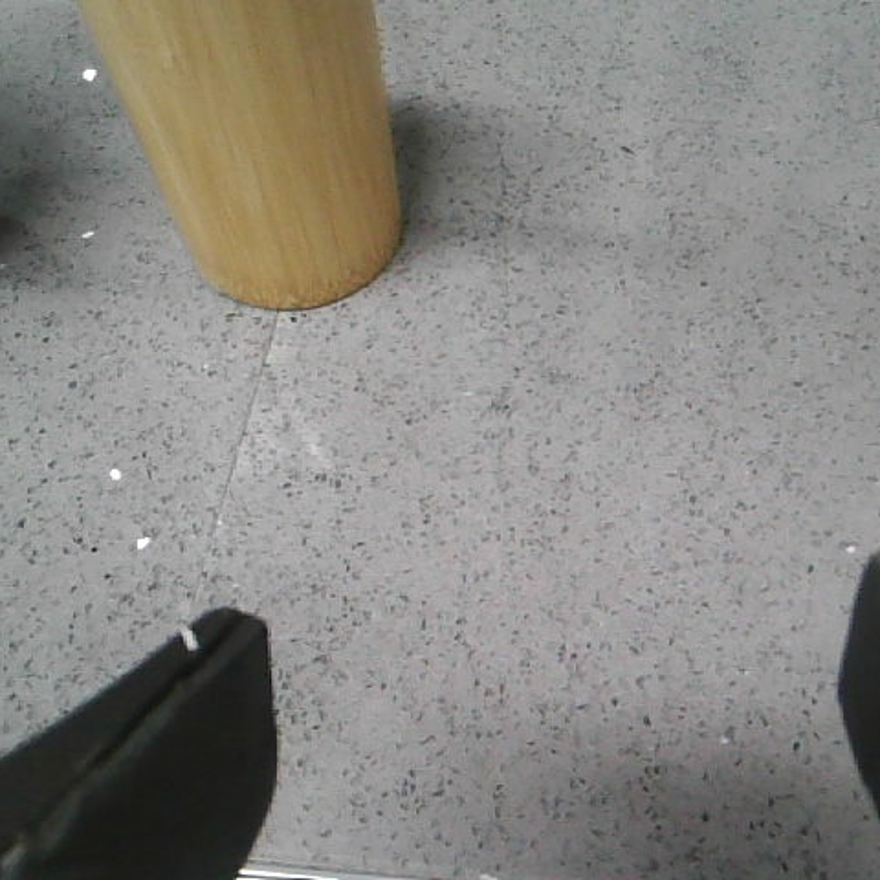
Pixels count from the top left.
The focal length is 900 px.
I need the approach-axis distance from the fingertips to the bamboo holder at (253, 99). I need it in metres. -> 0.165 m
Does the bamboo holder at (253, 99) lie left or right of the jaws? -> left
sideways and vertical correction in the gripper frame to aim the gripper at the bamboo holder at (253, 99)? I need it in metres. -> left 0.081 m; up 0.065 m
